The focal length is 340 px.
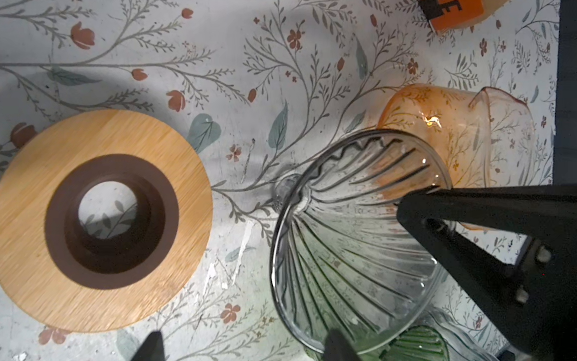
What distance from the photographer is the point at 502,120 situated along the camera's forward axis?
249mm

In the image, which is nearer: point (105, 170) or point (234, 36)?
point (105, 170)

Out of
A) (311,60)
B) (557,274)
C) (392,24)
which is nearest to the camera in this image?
(557,274)

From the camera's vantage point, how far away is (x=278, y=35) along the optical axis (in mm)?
225

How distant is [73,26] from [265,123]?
0.409 ft

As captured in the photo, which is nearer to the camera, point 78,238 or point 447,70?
point 78,238

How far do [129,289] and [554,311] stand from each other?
0.621 ft

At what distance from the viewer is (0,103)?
13.4cm

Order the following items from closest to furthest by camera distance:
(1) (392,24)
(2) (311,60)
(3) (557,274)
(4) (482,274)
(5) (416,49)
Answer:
(3) (557,274) → (4) (482,274) → (2) (311,60) → (1) (392,24) → (5) (416,49)

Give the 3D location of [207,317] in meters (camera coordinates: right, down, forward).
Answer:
(-0.055, 0.083, 0.222)

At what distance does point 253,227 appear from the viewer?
0.770ft

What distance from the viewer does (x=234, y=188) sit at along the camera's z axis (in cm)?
22.0

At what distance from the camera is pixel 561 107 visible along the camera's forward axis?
60.8cm

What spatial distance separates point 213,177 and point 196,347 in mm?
104

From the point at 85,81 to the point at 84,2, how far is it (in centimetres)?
3.6

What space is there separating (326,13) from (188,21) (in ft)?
0.36

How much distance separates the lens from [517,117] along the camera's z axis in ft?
0.85

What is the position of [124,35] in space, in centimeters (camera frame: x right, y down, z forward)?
(-8.7, -7.2, 16.4)

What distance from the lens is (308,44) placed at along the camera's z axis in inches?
9.55

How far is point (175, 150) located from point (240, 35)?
0.289 feet

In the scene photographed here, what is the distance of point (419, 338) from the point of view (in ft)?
0.82

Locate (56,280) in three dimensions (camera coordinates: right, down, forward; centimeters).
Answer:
(-10.2, 4.1, 13.8)

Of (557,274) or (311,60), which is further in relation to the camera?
(311,60)
